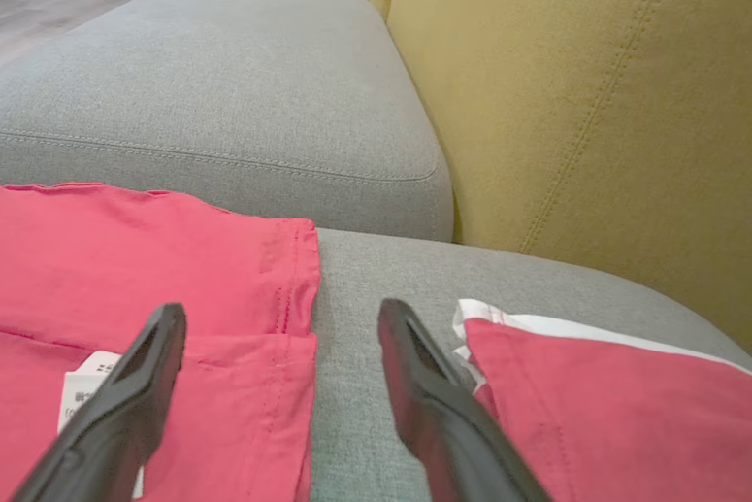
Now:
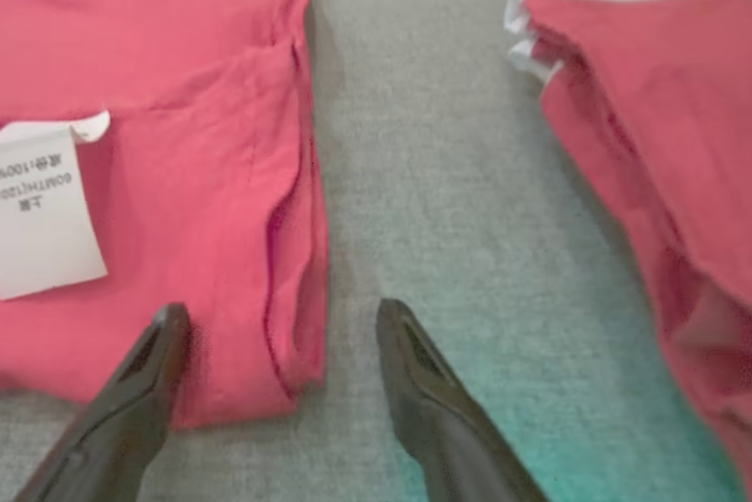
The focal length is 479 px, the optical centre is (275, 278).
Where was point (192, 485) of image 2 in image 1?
out of view
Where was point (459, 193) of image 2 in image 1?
[405, 467]
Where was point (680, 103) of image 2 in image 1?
[554, 453]
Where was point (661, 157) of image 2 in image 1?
hidden
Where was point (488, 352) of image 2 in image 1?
out of view
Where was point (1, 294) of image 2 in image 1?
out of view
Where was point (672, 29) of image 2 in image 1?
[561, 380]
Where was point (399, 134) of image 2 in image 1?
[366, 403]
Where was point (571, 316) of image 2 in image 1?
out of view
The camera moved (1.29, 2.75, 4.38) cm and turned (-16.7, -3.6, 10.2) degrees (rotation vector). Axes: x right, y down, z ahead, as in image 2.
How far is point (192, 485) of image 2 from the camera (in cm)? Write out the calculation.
Same point in image 1: out of view, so can't triangulate
Depth by eye ≈ 8.5 cm
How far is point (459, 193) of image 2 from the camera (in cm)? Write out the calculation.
Same point in image 1: (405, 467)
Lens distortion: small
Corrected for the turn = (405, 467) rotated by (16.7, 3.6, -10.2) degrees = (447, 294)
Parallax in y = 294 - 193 = 101 px
Pixels from centre = 294 - 278 = 16 px
Depth = (focal length * move down - pixels from centre * move ahead) / parallax = (479 * 2.75 - 16 * 4.38) / 101 = (1317.25 - 70.08) / 101 = 1247.17 / 101 = 12.3 cm
